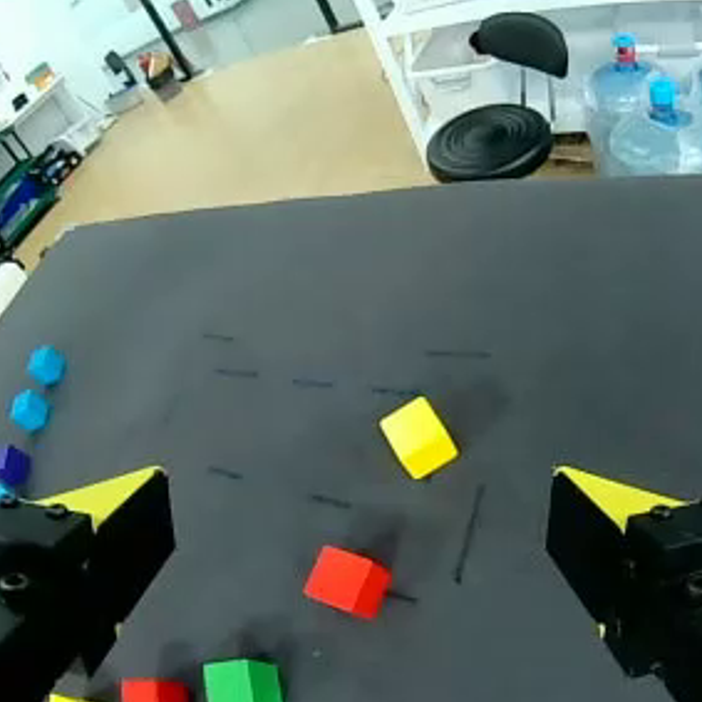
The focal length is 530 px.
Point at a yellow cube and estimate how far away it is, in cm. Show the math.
Position in the image: (420, 440)
Opposite edges: (399, 408), (436, 467)
Size in pixels = √((436 − 399)² + (467 − 408)²) = 70 px
Physical size ≈ 4.0 cm
Distance from the camera = focal length × physical size ÷ size in pixels = 530 × 4.0 ÷ 70 = 30.3 cm
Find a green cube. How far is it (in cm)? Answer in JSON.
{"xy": [244, 688], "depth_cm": 20.7}
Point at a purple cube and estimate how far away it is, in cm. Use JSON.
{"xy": [11, 465], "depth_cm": 41.0}
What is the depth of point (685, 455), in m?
0.24
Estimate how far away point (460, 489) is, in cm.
27.9
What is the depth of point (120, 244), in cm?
67.2
